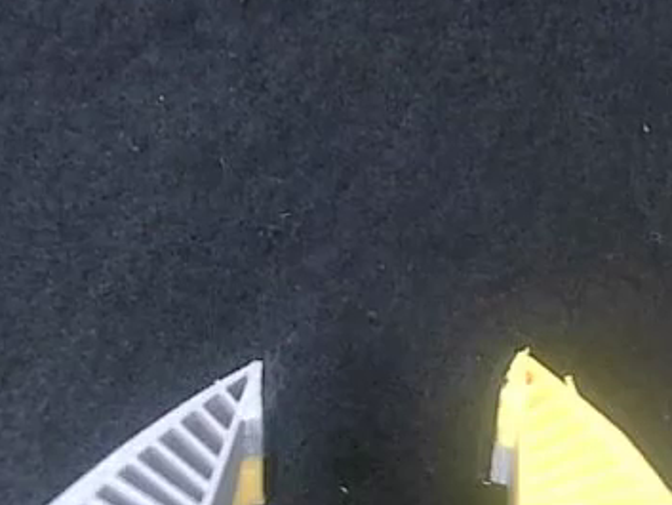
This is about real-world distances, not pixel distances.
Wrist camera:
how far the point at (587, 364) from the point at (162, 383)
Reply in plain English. Somewhere around 8.0 cm.
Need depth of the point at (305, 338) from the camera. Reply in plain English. Roughly 15.8 cm from the viewpoint.
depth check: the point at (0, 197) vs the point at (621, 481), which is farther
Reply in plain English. the point at (0, 197)
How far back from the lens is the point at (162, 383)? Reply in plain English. It's 15.3 cm away.
